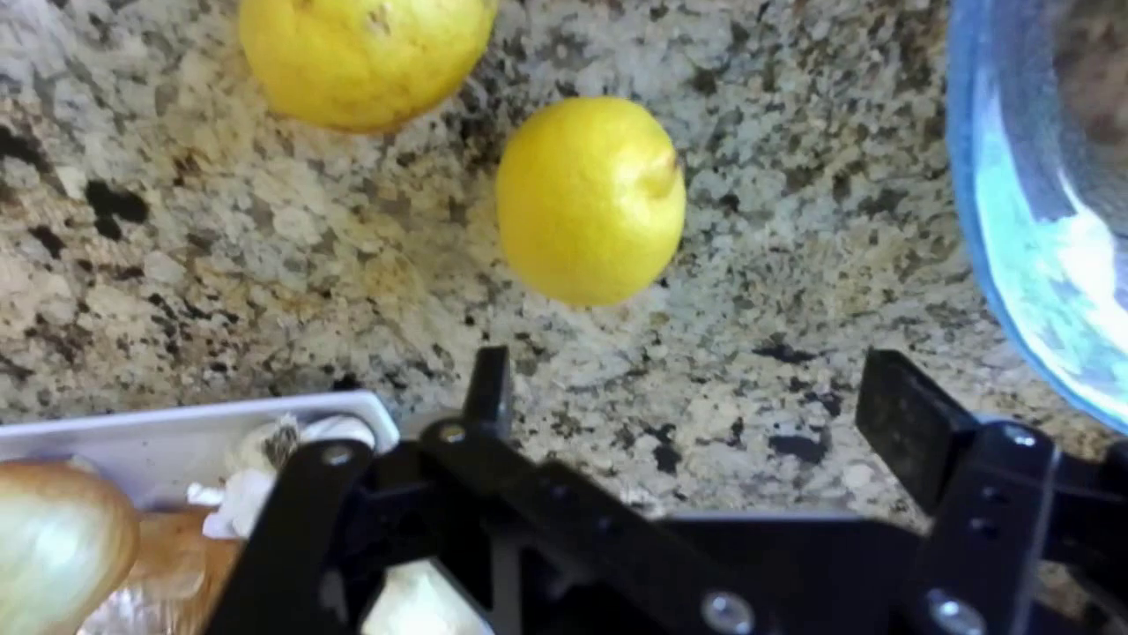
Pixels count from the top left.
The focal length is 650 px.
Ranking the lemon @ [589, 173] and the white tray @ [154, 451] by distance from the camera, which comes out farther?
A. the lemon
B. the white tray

B. the white tray

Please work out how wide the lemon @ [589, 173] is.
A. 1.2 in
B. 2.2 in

B. 2.2 in

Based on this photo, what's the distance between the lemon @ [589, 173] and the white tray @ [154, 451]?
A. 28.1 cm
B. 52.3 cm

A. 28.1 cm

